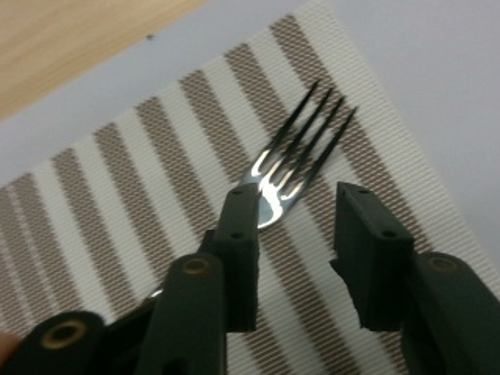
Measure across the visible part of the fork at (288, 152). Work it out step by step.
Physical size: about 2.4 cm
Edge pixels: (271, 139), (316, 174)
Apparent size = sqrt((316 - 271)^2 + (174 - 139)^2) = 57 px
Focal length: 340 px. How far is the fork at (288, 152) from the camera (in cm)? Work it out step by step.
Distance = focal length * physical size / apparent size = 340 * 2.4 / 57 = 14.3 cm
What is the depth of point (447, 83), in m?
0.140
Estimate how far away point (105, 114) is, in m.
0.157
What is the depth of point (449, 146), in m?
0.135
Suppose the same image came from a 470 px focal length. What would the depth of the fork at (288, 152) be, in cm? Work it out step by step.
Distance = focal length * physical size / apparent size = 470 * 2.4 / 57 = 19.8 cm
